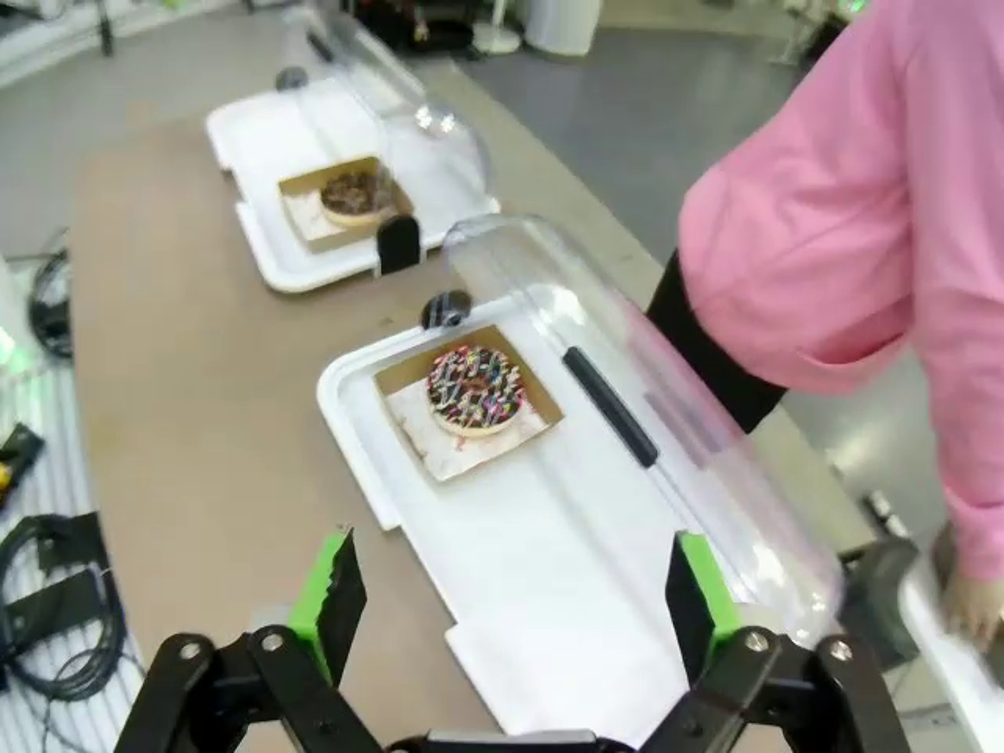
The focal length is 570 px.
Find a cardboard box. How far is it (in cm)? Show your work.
Position in the image: (399, 377)
Endpoints: (398, 432), (531, 371)
Size in the image = √((531 − 398)² + (432 − 371)²) = 146 px
Real size ≈ 14.4 cm
Depth = focal length × real size / size in the image = 570 × 14.4 / 146 = 56.2 cm
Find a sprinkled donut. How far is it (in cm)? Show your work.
Position in the image: (476, 391)
Endpoints: (430, 403), (519, 377)
Size in the image = √((519 − 430)² + (403 − 377)²) = 93 px
Real size ≈ 8.9 cm
Depth = focal length × real size / size in the image = 570 × 8.9 / 93 = 54.5 cm
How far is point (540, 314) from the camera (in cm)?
40.4
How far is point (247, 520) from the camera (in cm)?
47.1
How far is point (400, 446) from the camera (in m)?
0.52
